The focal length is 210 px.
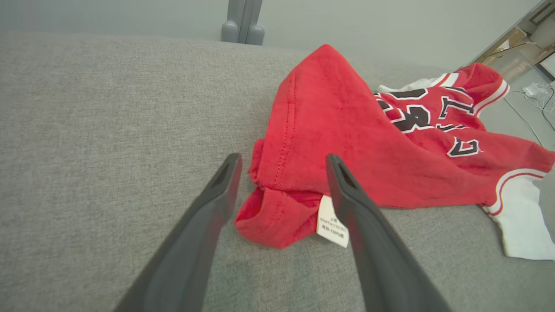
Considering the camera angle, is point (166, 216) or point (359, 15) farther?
point (359, 15)

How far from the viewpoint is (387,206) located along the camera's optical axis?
0.18 metres

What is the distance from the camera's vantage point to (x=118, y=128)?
15.3 cm

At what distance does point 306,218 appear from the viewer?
5.46 inches

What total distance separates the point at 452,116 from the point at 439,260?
16.6cm

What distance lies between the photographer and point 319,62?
172 mm

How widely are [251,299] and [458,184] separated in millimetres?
207

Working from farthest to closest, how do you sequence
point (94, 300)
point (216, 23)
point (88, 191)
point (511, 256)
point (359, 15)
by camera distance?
point (359, 15) > point (216, 23) > point (511, 256) > point (88, 191) > point (94, 300)

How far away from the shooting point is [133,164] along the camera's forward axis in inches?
5.61

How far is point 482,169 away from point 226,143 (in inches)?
11.22

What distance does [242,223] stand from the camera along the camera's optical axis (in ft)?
0.38

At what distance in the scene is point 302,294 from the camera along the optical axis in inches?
5.26

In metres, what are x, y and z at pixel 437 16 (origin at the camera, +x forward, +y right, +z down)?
(0.641, 0.501, -0.420)

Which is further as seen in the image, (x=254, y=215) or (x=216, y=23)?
(x=216, y=23)

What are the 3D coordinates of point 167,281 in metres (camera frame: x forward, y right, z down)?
(0.054, -0.029, 0.035)

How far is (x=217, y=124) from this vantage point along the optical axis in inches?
7.10

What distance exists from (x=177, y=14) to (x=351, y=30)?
463mm

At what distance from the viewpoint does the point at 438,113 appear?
22.9 centimetres

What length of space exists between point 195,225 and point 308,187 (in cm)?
8.4

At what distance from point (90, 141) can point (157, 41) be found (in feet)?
0.45

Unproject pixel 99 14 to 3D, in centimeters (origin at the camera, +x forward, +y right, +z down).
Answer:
(41.0, -36.2, -27.6)

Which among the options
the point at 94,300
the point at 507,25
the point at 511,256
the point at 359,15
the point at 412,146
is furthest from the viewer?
the point at 507,25
